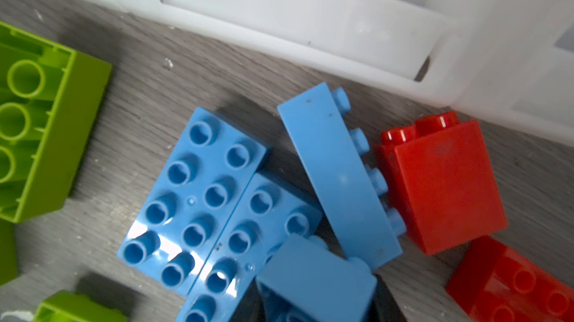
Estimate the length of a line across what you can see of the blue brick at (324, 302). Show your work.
Physical span ~ 3.2 cm
Opposite edges: (263, 302), (370, 302)
Span in the image = 370 - 263 = 107 px
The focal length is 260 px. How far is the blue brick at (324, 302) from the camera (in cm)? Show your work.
Depth = focal length * physical span / span in the image = 260 * 3.2 / 107 = 7.8 cm
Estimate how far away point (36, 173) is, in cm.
9.7
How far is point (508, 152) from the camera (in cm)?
12.6
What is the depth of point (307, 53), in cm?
8.9
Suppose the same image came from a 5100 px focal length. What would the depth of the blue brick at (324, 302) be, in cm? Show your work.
Depth = focal length * physical span / span in the image = 5100 * 3.2 / 107 = 152.5 cm
